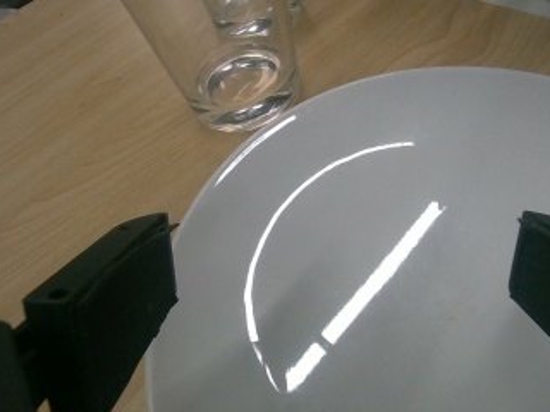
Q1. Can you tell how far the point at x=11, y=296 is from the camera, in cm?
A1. 18.0

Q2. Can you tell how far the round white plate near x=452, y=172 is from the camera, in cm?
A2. 14.9

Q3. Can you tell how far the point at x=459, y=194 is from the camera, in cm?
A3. 14.4

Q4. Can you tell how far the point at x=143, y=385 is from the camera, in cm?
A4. 14.2

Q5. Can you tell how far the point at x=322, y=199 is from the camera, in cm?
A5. 15.6

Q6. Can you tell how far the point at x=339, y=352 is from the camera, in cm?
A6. 12.4

